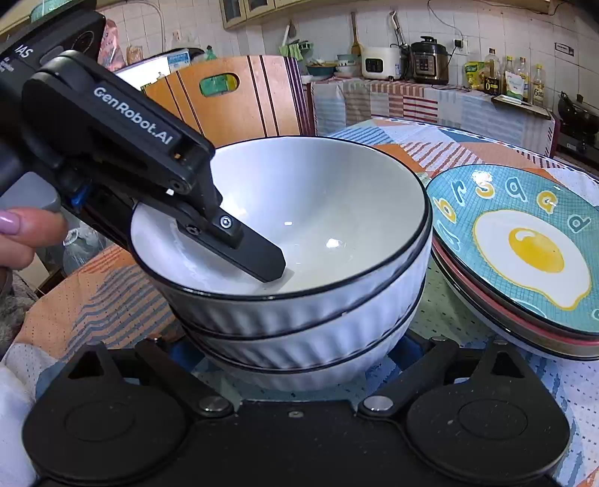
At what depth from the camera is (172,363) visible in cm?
7.1

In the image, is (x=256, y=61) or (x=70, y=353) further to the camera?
(x=256, y=61)

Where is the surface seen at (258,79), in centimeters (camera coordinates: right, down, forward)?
(-8.5, -42.6, 55.6)

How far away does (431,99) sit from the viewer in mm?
1028

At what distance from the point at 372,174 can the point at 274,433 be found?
0.372 ft

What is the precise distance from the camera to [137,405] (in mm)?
50

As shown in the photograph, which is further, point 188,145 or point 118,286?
point 118,286

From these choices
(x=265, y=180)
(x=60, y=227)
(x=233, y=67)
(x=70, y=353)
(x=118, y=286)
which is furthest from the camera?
(x=233, y=67)

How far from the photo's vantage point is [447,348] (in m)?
0.08

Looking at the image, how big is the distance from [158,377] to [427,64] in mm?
1640

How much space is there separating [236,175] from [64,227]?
9.7cm

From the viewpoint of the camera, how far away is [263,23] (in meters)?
1.77

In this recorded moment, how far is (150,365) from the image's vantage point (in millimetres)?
68

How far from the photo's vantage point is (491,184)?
0.21m

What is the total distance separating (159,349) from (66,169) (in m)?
0.08

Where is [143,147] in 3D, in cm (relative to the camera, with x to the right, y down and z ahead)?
(-4.6, -3.4, 7.1)

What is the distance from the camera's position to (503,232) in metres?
0.17
